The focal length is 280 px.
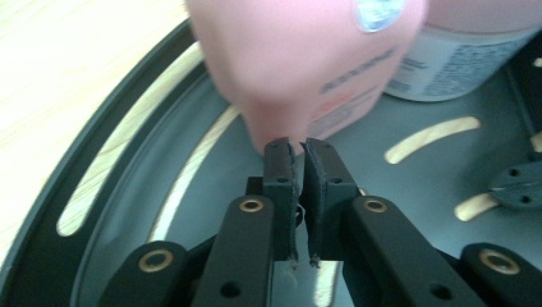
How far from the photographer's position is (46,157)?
15.2 cm

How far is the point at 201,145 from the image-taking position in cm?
15.0

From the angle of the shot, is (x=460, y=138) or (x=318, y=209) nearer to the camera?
(x=318, y=209)

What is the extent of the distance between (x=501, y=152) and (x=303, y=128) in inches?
4.37

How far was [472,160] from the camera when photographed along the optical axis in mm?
141

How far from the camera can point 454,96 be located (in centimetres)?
14.7

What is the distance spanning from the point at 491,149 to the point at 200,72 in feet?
0.530

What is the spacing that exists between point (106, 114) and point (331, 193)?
98mm

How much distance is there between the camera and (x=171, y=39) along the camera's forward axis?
127mm

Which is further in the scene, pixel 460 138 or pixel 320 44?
pixel 460 138

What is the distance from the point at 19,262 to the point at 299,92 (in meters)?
0.114

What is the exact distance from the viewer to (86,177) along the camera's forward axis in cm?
14.6

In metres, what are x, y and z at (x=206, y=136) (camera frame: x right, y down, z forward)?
(-0.035, -0.010, 0.152)

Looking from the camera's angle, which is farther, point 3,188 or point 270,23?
point 3,188

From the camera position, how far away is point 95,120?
11.2cm

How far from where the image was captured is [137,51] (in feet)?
0.580

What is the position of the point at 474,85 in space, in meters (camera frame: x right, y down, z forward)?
(0.105, -0.035, 0.142)
